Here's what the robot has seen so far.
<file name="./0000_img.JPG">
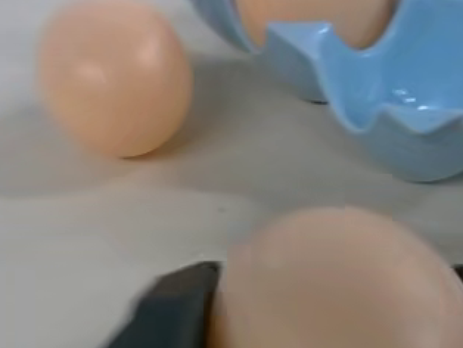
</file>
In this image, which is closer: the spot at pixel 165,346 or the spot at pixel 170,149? Looking at the spot at pixel 165,346 and the spot at pixel 170,149, the camera sits closer to the spot at pixel 165,346.
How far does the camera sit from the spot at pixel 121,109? Relative to the camera, the spot at pixel 121,109 sits at a depth of 14.8 cm.
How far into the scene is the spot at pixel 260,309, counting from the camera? Relative to the camera, the spot at pixel 260,309 sits at a depth of 8.1 cm.
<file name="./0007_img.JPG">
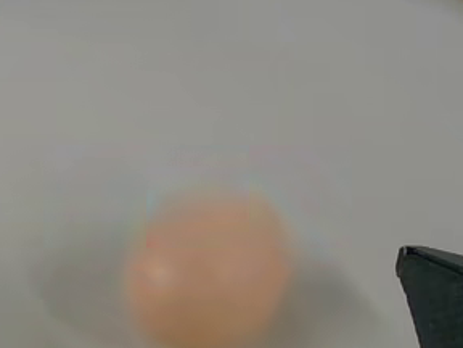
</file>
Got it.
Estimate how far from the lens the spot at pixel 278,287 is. The z-distance from the camera to the spot at pixel 278,287 is 15.9 cm.
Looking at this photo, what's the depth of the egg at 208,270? The z-distance from the camera to the egg at 208,270 is 15.6 cm.
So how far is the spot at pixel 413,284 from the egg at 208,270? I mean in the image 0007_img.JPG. Measured point to point, the spot at pixel 413,284 and the egg at 208,270 are 6.4 cm apart.
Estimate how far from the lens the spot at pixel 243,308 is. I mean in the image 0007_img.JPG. The distance between the camera and the spot at pixel 243,308 comes out to 15.7 cm.
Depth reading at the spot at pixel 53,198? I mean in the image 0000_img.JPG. From where the picture was taken, the spot at pixel 53,198 is about 16.0 cm away.
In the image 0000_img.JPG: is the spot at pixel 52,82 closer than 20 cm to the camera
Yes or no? yes
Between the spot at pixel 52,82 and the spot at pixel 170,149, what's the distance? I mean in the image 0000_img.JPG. The estimated distance from the spot at pixel 170,149 to the spot at pixel 52,82 is 3.6 cm.
